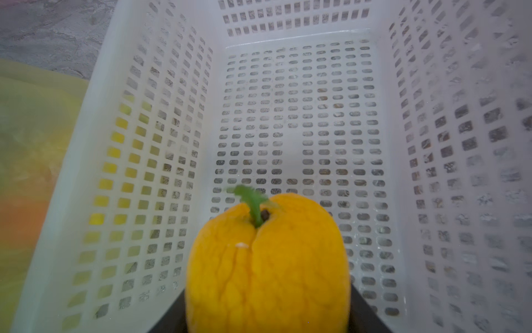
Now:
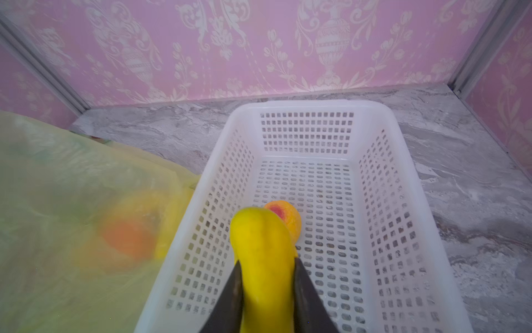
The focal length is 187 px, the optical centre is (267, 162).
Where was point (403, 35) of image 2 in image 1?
out of view
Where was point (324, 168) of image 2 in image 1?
[327, 50]
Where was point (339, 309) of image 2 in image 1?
[357, 259]
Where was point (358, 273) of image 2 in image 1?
[385, 206]
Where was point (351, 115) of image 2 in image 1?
out of view
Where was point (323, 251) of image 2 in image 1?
[331, 182]
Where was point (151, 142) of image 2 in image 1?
[61, 56]
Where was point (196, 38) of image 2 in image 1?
out of view
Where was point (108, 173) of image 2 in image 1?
out of view
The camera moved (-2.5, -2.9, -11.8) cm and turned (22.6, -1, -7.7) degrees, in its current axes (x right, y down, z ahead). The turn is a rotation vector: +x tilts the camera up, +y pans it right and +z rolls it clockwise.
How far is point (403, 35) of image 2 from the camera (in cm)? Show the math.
In image 1: out of view, so can't triangulate
Depth by eye ~ 42.9 cm
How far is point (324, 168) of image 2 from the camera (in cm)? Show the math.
In image 1: (327, 50)
Lens distortion: small, but non-square pixels can throw off triangulation
Depth by eye ~ 36.5 cm
